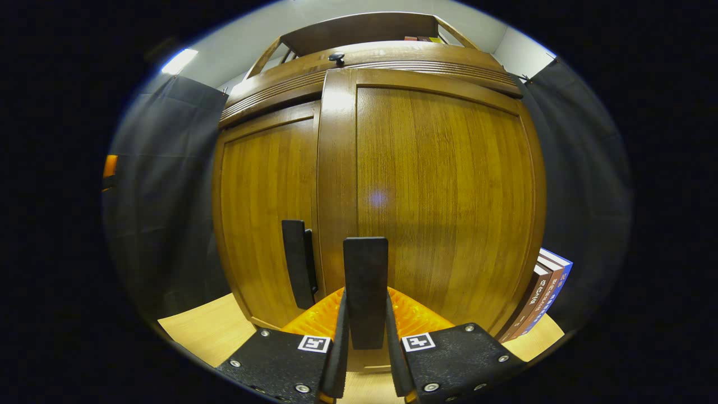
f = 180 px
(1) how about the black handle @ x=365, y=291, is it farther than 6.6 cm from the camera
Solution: yes
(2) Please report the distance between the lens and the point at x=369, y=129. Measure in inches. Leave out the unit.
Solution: 7.0
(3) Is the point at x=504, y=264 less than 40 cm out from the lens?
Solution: yes
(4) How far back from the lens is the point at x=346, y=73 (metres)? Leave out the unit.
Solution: 0.165
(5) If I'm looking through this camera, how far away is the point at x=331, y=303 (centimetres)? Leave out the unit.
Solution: 11.3
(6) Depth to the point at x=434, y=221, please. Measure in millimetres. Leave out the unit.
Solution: 183
